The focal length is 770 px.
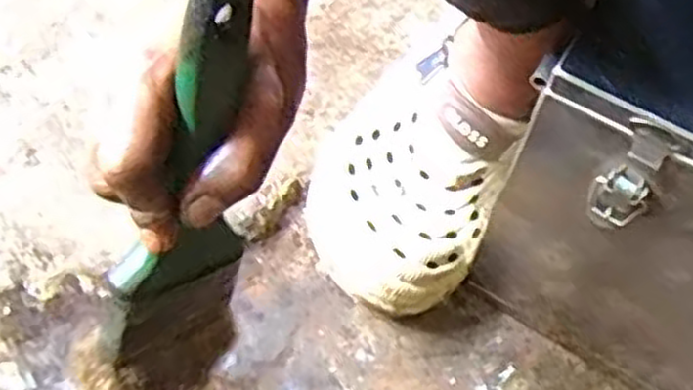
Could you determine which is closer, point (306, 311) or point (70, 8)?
point (306, 311)

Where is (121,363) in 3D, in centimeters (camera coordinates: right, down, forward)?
(-8.8, 6.5, 31.3)

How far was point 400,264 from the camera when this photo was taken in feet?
1.526

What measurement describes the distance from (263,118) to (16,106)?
347 millimetres

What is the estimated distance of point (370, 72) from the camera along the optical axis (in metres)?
0.580

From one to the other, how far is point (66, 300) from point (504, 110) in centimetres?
29.5

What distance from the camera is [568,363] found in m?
0.496

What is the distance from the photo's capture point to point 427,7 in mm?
619

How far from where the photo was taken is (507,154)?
466mm

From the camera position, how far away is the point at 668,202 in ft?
1.146

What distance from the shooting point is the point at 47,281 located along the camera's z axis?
499 millimetres

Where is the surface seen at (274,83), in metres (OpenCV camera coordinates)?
(-0.027, -0.042, 0.289)

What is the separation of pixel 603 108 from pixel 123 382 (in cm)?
22.7

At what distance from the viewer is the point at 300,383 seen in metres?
0.483

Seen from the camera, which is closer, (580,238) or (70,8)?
(580,238)

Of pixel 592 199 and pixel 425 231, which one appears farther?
pixel 425 231

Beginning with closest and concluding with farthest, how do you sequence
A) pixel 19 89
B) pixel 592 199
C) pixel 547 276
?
1. pixel 592 199
2. pixel 547 276
3. pixel 19 89

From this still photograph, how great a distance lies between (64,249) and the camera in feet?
1.657

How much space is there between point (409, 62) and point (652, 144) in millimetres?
223

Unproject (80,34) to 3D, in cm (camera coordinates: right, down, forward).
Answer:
(-20.5, -12.5, 58.9)

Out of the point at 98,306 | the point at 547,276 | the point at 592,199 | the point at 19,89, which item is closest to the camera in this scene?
the point at 592,199

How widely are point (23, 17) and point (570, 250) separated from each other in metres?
0.446

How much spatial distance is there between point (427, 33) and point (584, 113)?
0.954 ft
